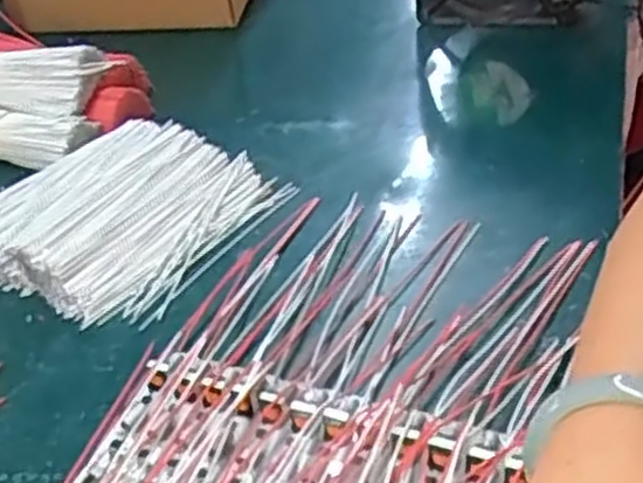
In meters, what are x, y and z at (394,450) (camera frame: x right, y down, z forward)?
(0.029, 0.083, 0.353)

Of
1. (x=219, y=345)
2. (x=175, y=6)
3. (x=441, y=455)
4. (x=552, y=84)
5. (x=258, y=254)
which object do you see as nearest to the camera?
(x=441, y=455)

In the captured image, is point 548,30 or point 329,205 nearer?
point 329,205

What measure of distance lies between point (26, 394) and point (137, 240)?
11.5 cm

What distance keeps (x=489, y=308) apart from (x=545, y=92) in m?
0.248

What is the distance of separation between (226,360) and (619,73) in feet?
1.217

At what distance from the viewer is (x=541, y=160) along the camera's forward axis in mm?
545

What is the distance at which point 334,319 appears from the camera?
0.436m

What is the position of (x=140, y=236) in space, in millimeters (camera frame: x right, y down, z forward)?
(-103, -3, 493)

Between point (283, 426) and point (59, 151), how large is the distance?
0.276 metres

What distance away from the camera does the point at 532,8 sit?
0.683m

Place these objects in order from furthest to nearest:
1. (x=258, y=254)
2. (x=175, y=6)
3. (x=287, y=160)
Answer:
(x=175, y=6)
(x=287, y=160)
(x=258, y=254)

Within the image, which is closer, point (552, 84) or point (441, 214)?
point (441, 214)

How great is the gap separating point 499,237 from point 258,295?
5.32 inches

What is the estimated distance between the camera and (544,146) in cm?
56.2

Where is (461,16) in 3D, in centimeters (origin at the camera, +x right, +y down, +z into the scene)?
(11.1, -17.9, 70.1)

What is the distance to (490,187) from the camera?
1.711 feet

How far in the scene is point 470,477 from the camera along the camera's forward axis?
13.39 inches

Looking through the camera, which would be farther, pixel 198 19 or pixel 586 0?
pixel 198 19

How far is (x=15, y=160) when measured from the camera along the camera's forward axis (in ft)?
1.952

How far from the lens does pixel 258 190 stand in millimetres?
533

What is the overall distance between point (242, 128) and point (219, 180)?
81 millimetres

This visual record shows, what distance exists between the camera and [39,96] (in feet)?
1.944
